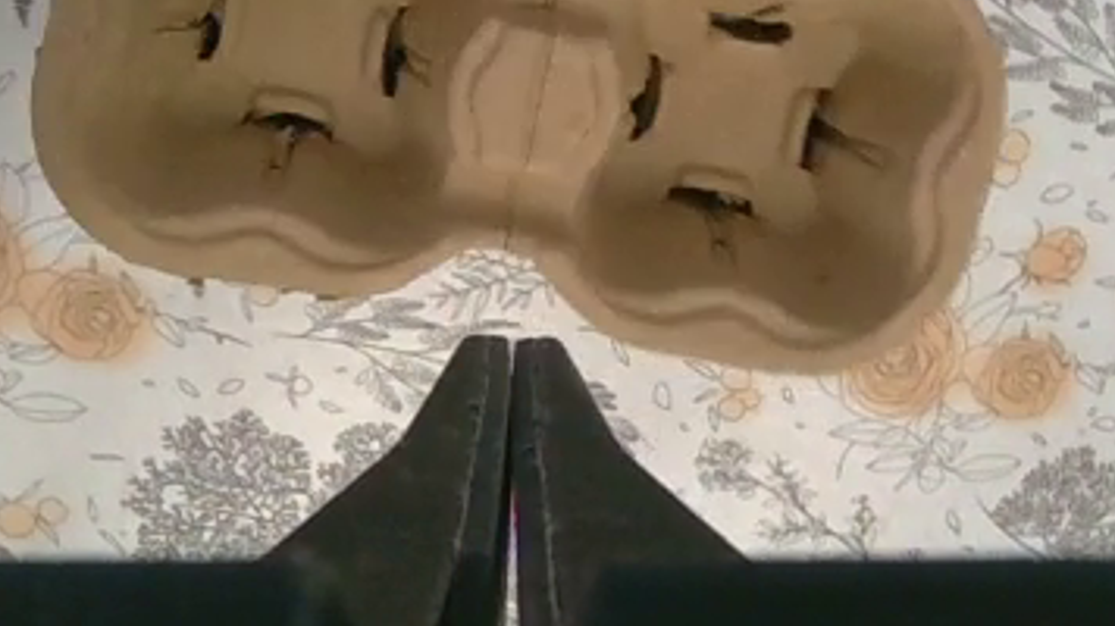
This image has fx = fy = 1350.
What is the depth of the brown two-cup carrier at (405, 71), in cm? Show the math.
Physical size ≈ 19.4 cm
Edges: (51, 5), (987, 181)
Apparent size = √((987 − 51)² + (181 − 5)²) = 952 px
Depth = focal length × physical size / apparent size = 1350 × 19.4 / 952 = 27.5 cm
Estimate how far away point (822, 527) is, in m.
0.420
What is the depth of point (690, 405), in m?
0.406
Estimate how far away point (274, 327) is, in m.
0.387
